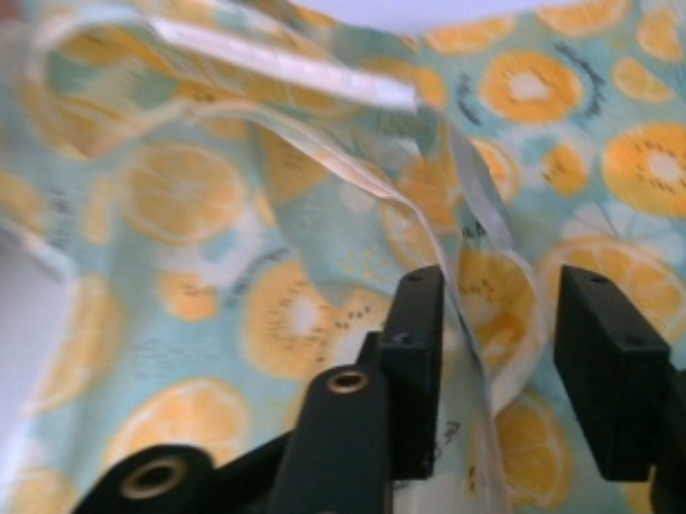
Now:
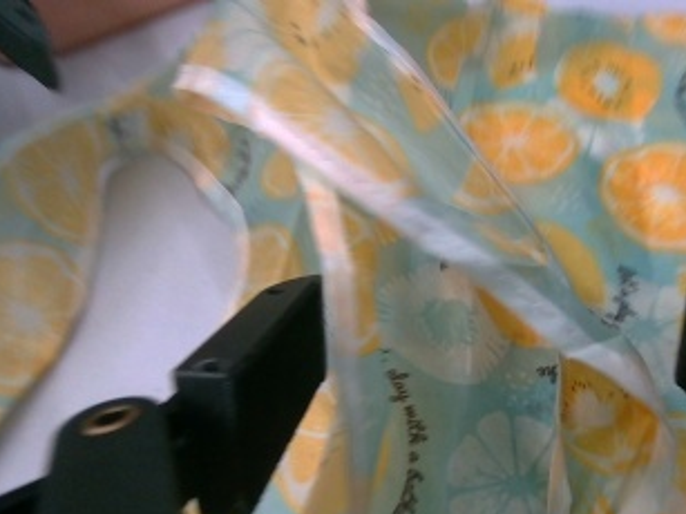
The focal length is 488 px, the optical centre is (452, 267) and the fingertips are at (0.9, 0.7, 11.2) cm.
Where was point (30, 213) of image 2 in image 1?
out of view
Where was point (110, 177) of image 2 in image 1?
out of view
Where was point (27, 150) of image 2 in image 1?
out of view
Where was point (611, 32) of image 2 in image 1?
[400, 47]
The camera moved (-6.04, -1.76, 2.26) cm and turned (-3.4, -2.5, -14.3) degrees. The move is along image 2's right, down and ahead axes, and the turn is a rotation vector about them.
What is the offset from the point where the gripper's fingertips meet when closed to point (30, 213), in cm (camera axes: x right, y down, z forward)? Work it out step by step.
In image 1: out of view, so can't triangulate
Depth by eye ≈ 17.9 cm
Right of the camera ≈ -15.7 cm
Down from the camera ≈ -2.0 cm
Offset = (right, down, depth) − fingertips = (-15.7, -2.0, 17.9) − (0.9, 0.7, 11.2) = (-16.6, -2.7, 6.7) cm
Between the fingers? no
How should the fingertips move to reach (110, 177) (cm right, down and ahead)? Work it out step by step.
In image 1: out of view, so can't triangulate
Depth by eye ≈ 20.2 cm
Right of the camera ≈ -14.3 cm
Down from the camera ≈ -3.8 cm
Offset = (right, down, depth) − fingertips = (-14.3, -3.8, 20.2) − (0.9, 0.7, 11.2) = (-15.2, -4.5, 9.0) cm
Between the fingers? no
